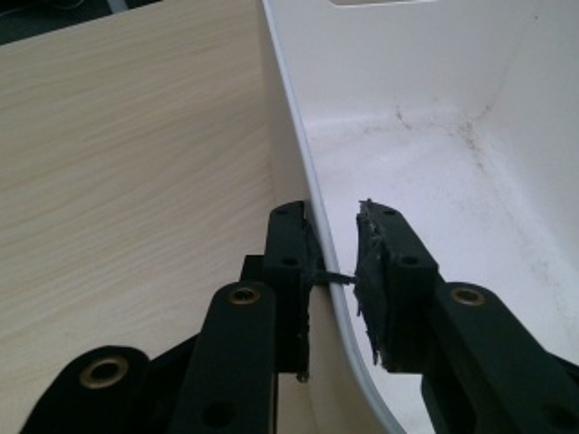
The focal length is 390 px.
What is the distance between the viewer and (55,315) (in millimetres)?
224

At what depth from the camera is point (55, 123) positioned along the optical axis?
319mm

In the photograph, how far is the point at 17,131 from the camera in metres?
0.315

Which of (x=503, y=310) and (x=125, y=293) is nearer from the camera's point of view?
(x=503, y=310)

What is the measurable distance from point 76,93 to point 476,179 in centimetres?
33.3

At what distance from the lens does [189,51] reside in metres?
0.377

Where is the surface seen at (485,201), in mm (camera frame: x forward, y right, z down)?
(264, 134, -11)

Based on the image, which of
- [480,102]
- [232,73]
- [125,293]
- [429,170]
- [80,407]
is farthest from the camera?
[232,73]

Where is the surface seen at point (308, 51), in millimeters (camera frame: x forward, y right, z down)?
(270, 13, -114)

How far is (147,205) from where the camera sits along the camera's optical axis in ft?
0.880

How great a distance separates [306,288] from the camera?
8.1 centimetres

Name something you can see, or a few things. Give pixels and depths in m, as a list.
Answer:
- bin wall [315, 225]: 0.098 m

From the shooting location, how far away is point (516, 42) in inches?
10.83

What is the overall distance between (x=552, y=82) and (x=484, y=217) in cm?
10.0

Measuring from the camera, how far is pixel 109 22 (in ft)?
1.345

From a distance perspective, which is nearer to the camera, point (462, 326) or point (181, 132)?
point (462, 326)

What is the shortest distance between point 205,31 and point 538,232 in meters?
0.348

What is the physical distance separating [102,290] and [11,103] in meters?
0.213
